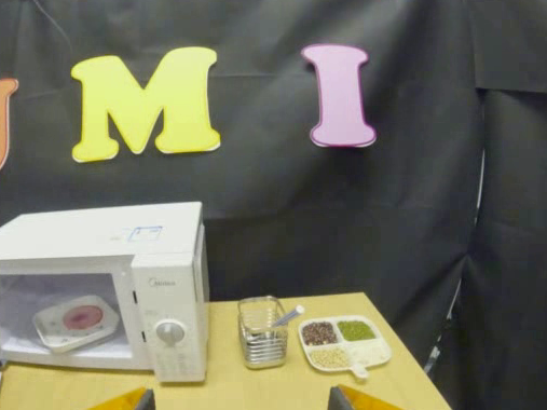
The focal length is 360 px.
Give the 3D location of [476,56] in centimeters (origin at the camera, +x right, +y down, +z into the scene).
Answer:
(63.1, -54.6, 83.4)

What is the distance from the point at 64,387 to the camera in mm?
421

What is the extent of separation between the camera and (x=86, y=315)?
556mm

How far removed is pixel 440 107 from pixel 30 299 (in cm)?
116.0

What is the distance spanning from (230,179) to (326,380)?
0.54 metres

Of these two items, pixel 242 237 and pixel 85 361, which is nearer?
pixel 85 361

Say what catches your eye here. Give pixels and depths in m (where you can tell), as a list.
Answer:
- wire mesh cup [262, 330]
- white microwave [140, 279]: 0.411 m

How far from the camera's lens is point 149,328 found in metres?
0.43

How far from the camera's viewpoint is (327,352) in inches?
21.81

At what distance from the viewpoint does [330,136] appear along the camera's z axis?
831 millimetres

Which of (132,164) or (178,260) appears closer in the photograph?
(178,260)

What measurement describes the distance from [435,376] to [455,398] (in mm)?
151

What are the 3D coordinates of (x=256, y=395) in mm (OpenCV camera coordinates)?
(-19, 331, 459)

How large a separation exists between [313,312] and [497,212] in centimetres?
64.1

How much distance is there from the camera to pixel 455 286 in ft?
3.25

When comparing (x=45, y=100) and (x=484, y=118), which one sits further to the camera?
(x=484, y=118)

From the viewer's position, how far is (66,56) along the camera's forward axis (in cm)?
67.3

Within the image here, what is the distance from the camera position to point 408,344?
1014 millimetres
